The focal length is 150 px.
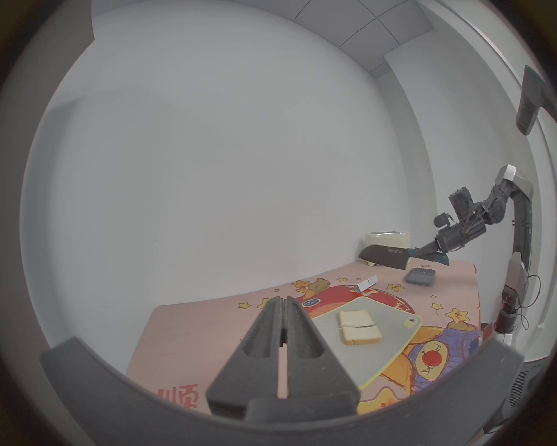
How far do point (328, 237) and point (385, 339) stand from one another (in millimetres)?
499

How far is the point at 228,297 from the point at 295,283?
252 millimetres

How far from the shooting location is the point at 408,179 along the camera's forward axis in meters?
1.204

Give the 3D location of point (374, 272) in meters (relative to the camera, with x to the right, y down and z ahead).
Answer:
(0.415, 0.219, 0.571)

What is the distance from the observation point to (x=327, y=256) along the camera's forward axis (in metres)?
0.673

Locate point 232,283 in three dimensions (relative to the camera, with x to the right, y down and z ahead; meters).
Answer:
(-0.153, 0.203, 0.471)

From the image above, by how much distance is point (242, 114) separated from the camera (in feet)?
1.661

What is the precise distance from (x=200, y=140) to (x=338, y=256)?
0.766 meters

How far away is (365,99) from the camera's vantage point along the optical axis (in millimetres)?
1001

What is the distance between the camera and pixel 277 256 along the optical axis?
55.3cm

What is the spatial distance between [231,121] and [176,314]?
0.656 m

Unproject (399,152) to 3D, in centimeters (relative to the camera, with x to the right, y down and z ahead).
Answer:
(126.2, -73.2, 123.5)

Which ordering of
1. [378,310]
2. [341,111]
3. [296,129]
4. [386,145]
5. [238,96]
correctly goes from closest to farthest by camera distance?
[378,310], [238,96], [296,129], [341,111], [386,145]

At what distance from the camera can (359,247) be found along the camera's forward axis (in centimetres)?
79.6

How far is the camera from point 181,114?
402mm

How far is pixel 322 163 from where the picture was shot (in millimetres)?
685

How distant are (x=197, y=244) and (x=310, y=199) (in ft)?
1.538

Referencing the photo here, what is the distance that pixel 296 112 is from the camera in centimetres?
62.6

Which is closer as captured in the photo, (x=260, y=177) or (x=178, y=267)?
(x=178, y=267)

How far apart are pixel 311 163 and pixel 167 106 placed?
2.046ft

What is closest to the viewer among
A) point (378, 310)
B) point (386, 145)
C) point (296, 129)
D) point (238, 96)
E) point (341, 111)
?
point (378, 310)

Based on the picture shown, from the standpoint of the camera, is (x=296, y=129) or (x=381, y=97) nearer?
(x=296, y=129)

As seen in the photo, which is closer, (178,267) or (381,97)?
(178,267)
